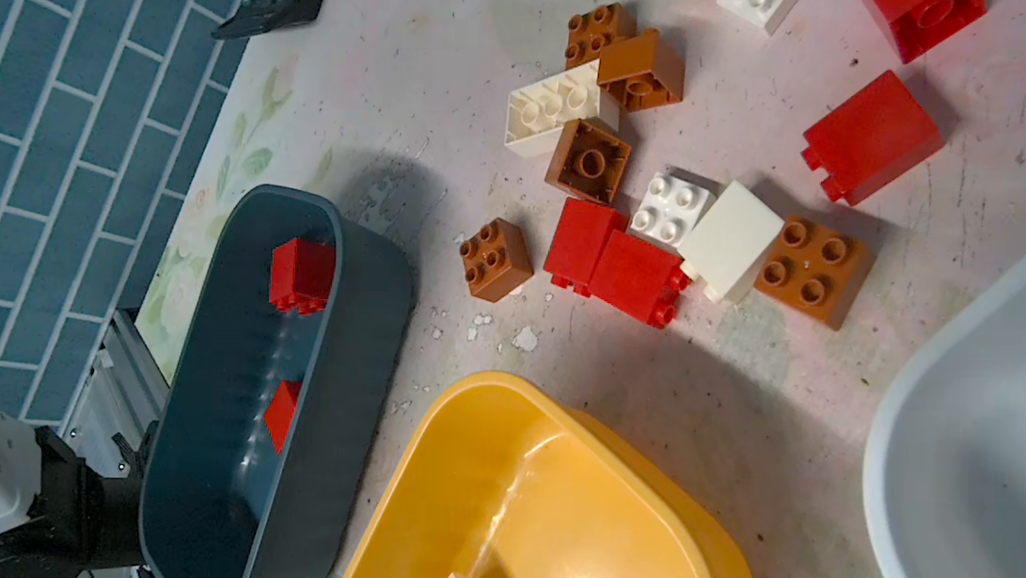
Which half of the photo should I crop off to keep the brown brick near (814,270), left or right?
left

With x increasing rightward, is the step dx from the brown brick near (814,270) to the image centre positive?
no

